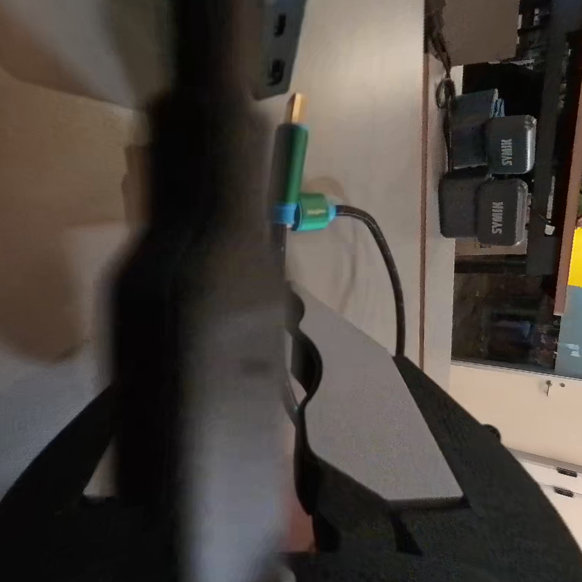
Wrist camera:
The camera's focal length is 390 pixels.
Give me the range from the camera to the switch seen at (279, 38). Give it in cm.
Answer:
That's 12.0 cm.
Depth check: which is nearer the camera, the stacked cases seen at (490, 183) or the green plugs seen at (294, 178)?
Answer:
The green plugs is nearer the lens.
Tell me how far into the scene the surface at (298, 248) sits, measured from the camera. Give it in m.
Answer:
Looks like 0.225 m.
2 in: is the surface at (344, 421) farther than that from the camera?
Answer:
Yes
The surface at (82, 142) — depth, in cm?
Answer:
Roughly 11.8 cm.
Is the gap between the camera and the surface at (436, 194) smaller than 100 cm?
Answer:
Yes
